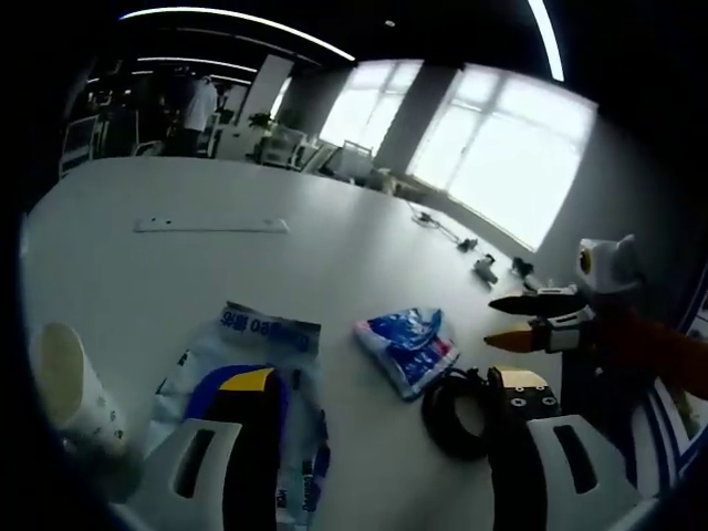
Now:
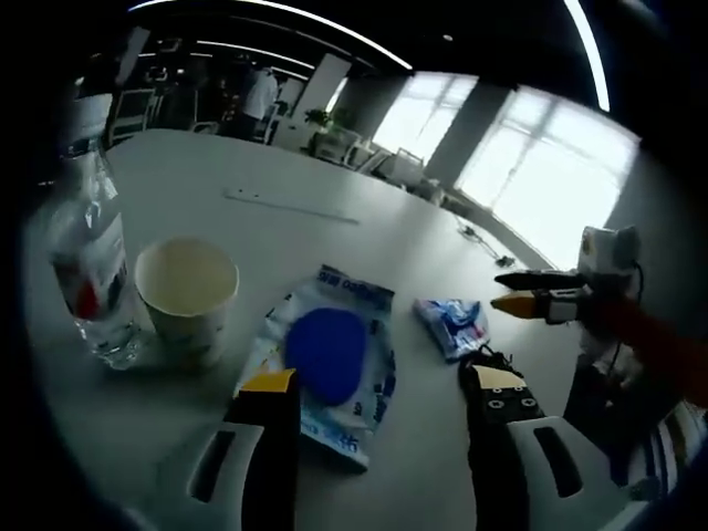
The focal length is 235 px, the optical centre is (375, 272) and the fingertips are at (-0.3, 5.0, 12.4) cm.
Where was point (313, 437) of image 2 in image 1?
out of view
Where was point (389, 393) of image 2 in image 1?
[323, 470]
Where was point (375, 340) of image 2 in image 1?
[300, 397]
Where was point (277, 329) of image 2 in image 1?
[172, 405]
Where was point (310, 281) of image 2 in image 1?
[211, 329]
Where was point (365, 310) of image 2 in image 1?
[283, 357]
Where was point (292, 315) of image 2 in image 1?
[190, 383]
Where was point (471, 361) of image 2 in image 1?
[440, 387]
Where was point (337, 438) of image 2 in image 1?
out of view
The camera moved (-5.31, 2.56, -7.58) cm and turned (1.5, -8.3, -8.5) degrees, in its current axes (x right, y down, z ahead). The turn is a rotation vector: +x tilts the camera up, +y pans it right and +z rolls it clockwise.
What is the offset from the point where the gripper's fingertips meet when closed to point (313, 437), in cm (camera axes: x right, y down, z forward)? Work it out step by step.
Same point in image 1: out of view, so can't triangulate
Estimated depth ~ 12.0 cm
Right of the camera ~ -4.0 cm
Down from the camera ~ 10.6 cm
Offset = (right, down, depth) - fingertips = (-4.0, 10.6, 12.0) - (-0.3, 5.0, 12.4) = (-3.7, 5.6, -0.4) cm
Would the fingertips close on that exact spot? no
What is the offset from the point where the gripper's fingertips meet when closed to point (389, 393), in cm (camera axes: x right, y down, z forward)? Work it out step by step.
Same point in image 1: (323, 470)
Lens distortion: too large to triangulate
Estimated depth ~ 19.9 cm
Right of the camera ~ 1.3 cm
Down from the camera ~ 11.3 cm
Offset = (right, down, depth) - fingertips = (1.3, 11.3, 19.9) - (-0.3, 5.0, 12.4) = (1.6, 6.3, 7.5) cm
Would the fingertips close on that exact spot? no
